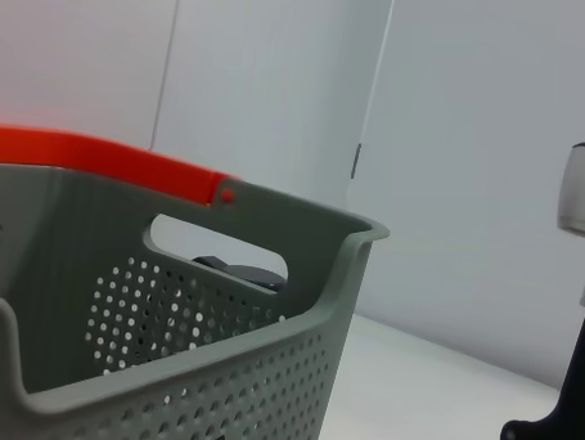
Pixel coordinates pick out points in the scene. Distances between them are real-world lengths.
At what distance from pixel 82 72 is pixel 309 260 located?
8.46 inches

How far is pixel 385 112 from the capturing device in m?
0.940

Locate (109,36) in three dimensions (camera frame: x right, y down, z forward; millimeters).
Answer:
(-129, -130, 559)

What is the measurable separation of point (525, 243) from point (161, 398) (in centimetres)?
67.9

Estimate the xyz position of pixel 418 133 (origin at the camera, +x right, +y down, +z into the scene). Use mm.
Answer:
(149, -103, 924)

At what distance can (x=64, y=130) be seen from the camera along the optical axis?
0.546 m

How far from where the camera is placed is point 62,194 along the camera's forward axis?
0.535 m

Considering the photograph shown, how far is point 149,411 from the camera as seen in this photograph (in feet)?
0.902

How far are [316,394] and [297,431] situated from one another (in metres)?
0.022

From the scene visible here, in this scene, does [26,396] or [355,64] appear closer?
[26,396]

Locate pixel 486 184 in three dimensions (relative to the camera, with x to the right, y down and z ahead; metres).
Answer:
(0.222, -0.041, 0.894)

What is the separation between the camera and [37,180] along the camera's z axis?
0.521 m

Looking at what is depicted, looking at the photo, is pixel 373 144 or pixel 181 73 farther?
pixel 373 144

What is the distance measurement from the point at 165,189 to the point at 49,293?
11.0cm

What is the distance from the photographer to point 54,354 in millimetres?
550

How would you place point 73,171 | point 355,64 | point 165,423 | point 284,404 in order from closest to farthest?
point 165,423 → point 284,404 → point 73,171 → point 355,64

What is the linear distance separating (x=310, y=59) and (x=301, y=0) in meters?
0.066

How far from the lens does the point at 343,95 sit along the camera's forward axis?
2.901 ft

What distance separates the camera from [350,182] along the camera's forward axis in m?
0.959

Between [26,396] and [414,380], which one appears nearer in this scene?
[26,396]

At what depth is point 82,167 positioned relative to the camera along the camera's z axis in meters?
0.536

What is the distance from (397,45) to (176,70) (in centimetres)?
38.2

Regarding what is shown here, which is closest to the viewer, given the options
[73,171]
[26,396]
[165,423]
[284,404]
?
[26,396]
